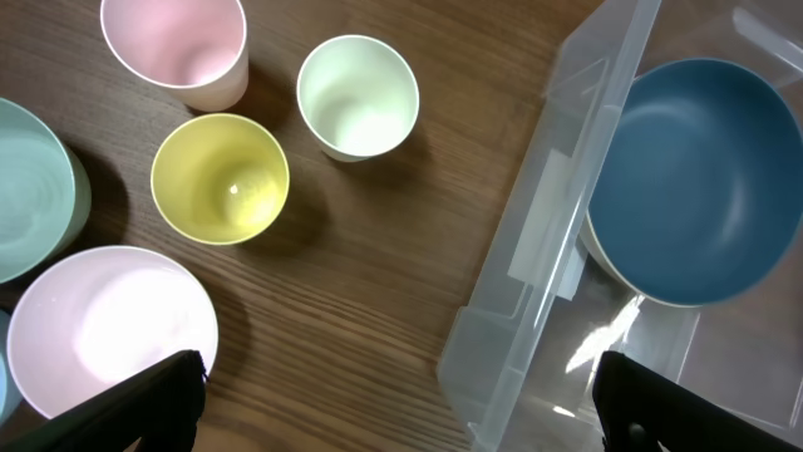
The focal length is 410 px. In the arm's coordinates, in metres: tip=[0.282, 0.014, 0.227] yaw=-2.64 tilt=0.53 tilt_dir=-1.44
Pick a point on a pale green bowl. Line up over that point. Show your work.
Pale green bowl: pixel (25, 188)
Spot straight below the gripper: (338, 278)
Gap right in the picture ≈ -0.222 m
Gap up in the picture ≈ 0.063 m
Picture right, in the arm's axes = (cos(yaw), sin(yaw)) = (cos(-2.64), sin(-2.64)) = (-0.877, -0.481)
Picture up, in the arm's axes = (-sin(yaw), cos(yaw)) = (0.481, -0.877)
Move = gap right * picture right + gap up * picture up = -0.222 * (-0.877, -0.481) + 0.063 * (0.481, -0.877) = (0.225, 0.052) m
Target = tip + move = (0.282, 0.014) + (0.225, 0.052) = (0.507, 0.066) m
Length of the move = sqrt(0.225^2 + 0.052^2) = 0.231 m
Already lined up (within 0.02 m)? 0.231 >= 0.02, so no
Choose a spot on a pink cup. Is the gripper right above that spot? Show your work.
Pink cup: pixel (177, 49)
Spot straight below the gripper: (338, 278)
Gap right in the picture ≈ -0.125 m
Gap up in the picture ≈ 0.172 m
Picture right, in the arm's axes = (cos(yaw), sin(yaw)) = (cos(-2.64), sin(-2.64)) = (-0.877, -0.481)
Picture up, in the arm's axes = (-sin(yaw), cos(yaw)) = (0.481, -0.877)
Move = gap right * picture right + gap up * picture up = -0.125 * (-0.877, -0.481) + 0.172 * (0.481, -0.877) = (0.192, -0.091) m
Target = tip + move = (0.282, 0.014) + (0.192, -0.091) = (0.474, -0.077) m
Length of the move = sqrt(0.192^2 + (-0.091)^2) = 0.212 m
Lined up (within 0.02 m)? 0.212 >= 0.02, so no
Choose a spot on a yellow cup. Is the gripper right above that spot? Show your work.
Yellow cup: pixel (220, 178)
Spot straight below the gripper: (338, 278)
Gap right in the picture ≈ -0.092 m
Gap up in the picture ≈ 0.076 m
Picture right, in the arm's axes = (cos(yaw), sin(yaw)) = (cos(-2.64), sin(-2.64)) = (-0.877, -0.481)
Picture up, in the arm's axes = (-sin(yaw), cos(yaw)) = (0.481, -0.877)
Move = gap right * picture right + gap up * picture up = -0.092 * (-0.877, -0.481) + 0.076 * (0.481, -0.877) = (0.117, -0.022) m
Target = tip + move = (0.282, 0.014) + (0.117, -0.022) = (0.399, -0.008) m
Length of the move = sqrt(0.117^2 + (-0.022)^2) = 0.119 m
Lined up (within 0.02 m)? 0.119 >= 0.02, so no
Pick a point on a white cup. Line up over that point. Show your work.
White cup: pixel (358, 96)
Spot straight below the gripper: (338, 278)
Gap right in the picture ≈ 0.011 m
Gap up in the picture ≈ 0.148 m
Picture right, in the arm's axes = (cos(yaw), sin(yaw)) = (cos(-2.64), sin(-2.64)) = (-0.877, -0.481)
Picture up, in the arm's axes = (-sin(yaw), cos(yaw)) = (0.481, -0.877)
Move = gap right * picture right + gap up * picture up = 0.011 * (-0.877, -0.481) + 0.148 * (0.481, -0.877) = (0.062, -0.135) m
Target = tip + move = (0.282, 0.014) + (0.062, -0.135) = (0.344, -0.121) m
Length of the move = sqrt(0.062^2 + (-0.135)^2) = 0.149 m
Already lined up (within 0.02 m)? 0.149 >= 0.02, so no
